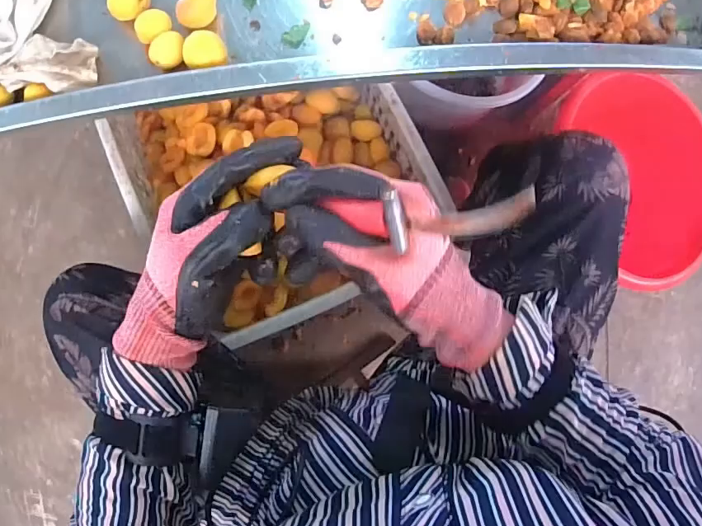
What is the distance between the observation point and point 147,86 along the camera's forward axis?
0.401 meters

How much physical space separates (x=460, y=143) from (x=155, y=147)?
49.1 centimetres

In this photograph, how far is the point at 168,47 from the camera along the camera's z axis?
1.409ft

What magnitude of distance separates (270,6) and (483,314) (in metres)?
0.377

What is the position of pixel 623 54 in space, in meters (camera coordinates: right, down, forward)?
(0.284, -0.200, 0.430)

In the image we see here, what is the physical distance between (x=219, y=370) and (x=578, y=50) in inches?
18.80

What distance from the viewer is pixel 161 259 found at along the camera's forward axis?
286 millimetres

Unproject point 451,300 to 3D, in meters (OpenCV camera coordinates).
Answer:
(0.058, 0.022, 0.287)

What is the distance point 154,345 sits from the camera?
11.60 inches

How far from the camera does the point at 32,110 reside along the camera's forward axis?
1.313 ft

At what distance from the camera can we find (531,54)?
42.1 centimetres

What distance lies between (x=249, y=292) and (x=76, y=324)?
230 mm

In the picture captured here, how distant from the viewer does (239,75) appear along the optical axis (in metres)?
0.404

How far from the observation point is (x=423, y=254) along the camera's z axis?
0.281 metres

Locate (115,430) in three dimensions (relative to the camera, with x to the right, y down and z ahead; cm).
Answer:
(-14.9, 11.3, 29.3)

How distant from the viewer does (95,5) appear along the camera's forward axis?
1.503 ft
